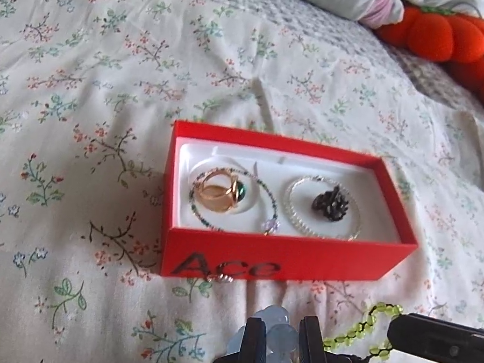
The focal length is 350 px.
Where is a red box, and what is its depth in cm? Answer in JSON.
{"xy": [286, 257], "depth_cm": 22.1}
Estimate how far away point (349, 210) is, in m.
0.267
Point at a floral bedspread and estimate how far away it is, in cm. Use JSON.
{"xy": [29, 152], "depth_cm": 20.7}
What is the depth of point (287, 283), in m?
0.253
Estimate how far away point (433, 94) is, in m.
0.648
